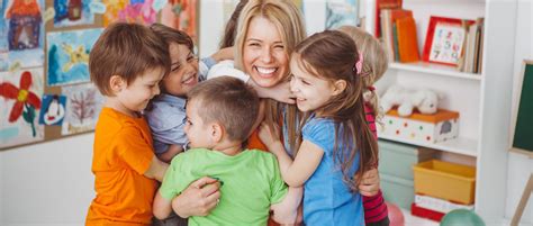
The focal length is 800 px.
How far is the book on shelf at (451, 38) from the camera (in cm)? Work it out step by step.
Edges: (451, 17), (444, 64)
True size: about 26.6 cm
Size in pixels = sqrt((451 - 444)^2 + (64 - 17)^2) = 48 px
Distance from the camera = focal length * true size / size in pixels = 800 * 26.6 / 48 = 443.3 cm
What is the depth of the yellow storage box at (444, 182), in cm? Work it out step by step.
Edges: (413, 174), (475, 186)
True size: about 34.6 cm
Size in pixels = sqrt((475 - 413)^2 + (186 - 174)^2) = 63 px
Distance from the camera = focal length * true size / size in pixels = 800 * 34.6 / 63 = 439.4 cm
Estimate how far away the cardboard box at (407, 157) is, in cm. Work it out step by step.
Edges: (378, 142), (436, 152)
True size: about 33.6 cm
Size in pixels = sqrt((436 - 378)^2 + (152 - 142)^2) = 59 px
Distance from the camera = focal length * true size / size in pixels = 800 * 33.6 / 59 = 455.6 cm
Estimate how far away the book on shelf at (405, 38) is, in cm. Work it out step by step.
Edges: (405, 16), (409, 62)
True size: about 26.7 cm
Size in pixels = sqrt((409 - 405)^2 + (62 - 16)^2) = 46 px
Distance from the camera = focal length * true size / size in pixels = 800 * 26.7 / 46 = 464.3 cm
